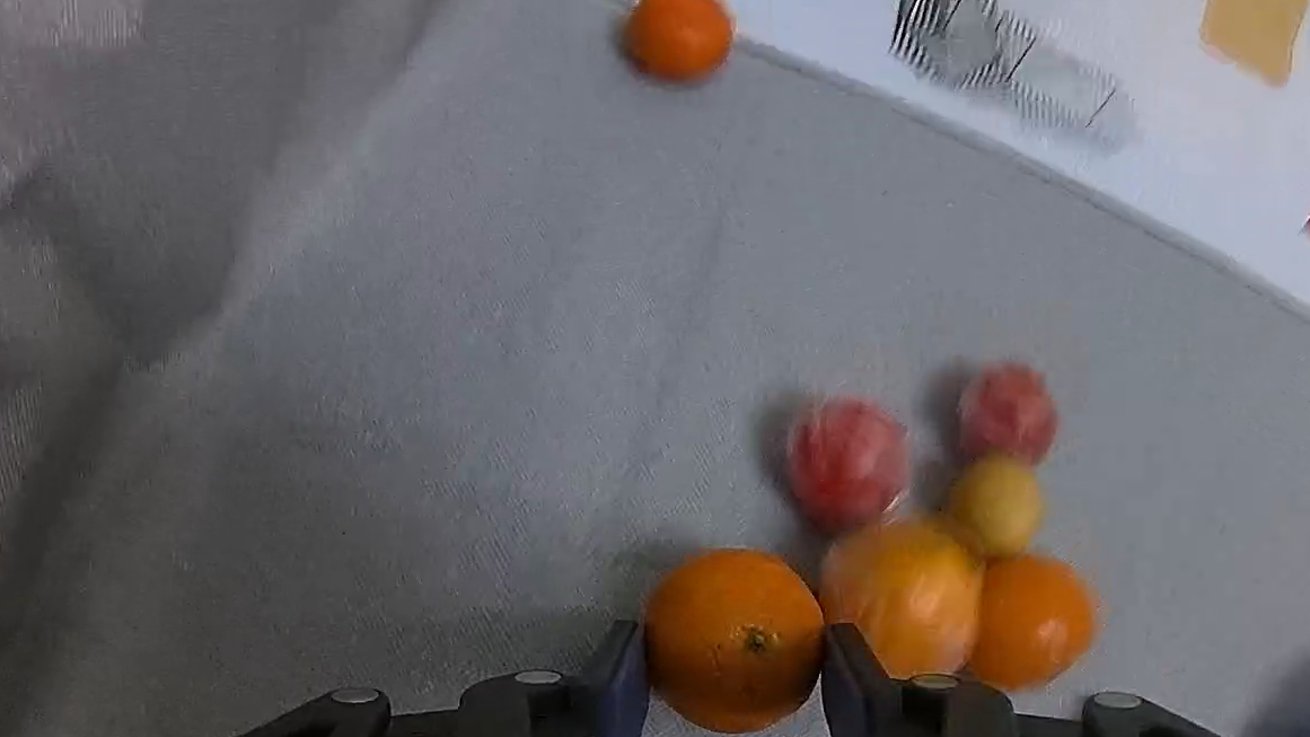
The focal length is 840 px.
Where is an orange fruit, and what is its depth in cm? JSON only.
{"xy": [730, 624], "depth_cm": 14.6}
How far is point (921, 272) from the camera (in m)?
0.267
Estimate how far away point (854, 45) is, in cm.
31.4
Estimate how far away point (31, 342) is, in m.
0.120
